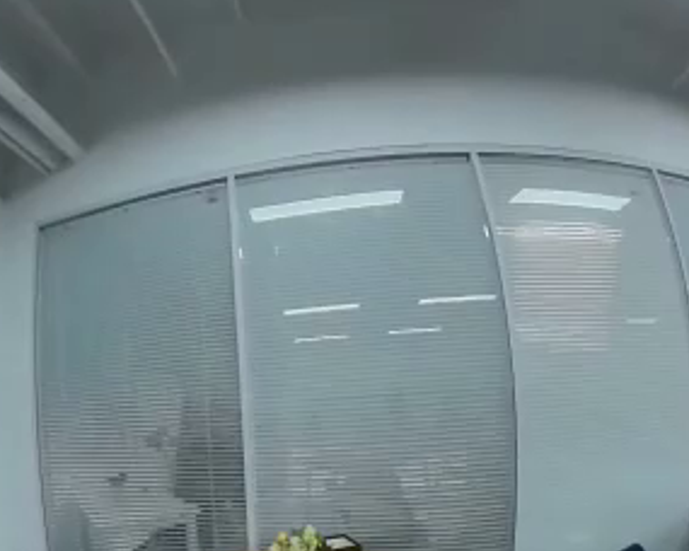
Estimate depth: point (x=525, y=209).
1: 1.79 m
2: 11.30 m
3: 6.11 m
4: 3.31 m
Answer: 1
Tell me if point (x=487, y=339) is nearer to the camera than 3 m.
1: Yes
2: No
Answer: 1
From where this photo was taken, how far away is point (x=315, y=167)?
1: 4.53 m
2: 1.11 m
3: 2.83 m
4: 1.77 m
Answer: 4
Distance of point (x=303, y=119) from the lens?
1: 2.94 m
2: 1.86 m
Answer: 2
